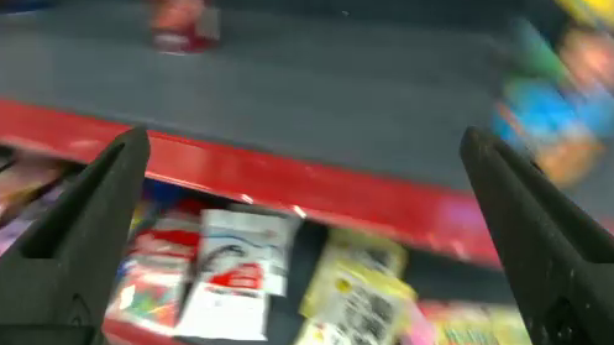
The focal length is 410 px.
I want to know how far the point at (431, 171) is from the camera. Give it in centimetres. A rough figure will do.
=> about 28 cm
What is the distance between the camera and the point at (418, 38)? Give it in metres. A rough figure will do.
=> about 0.45 m
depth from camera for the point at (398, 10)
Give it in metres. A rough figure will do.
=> about 0.49 m
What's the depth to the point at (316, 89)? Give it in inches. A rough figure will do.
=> about 14 in
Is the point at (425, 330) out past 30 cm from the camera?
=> yes
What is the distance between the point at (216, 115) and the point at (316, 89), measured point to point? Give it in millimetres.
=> about 95 mm
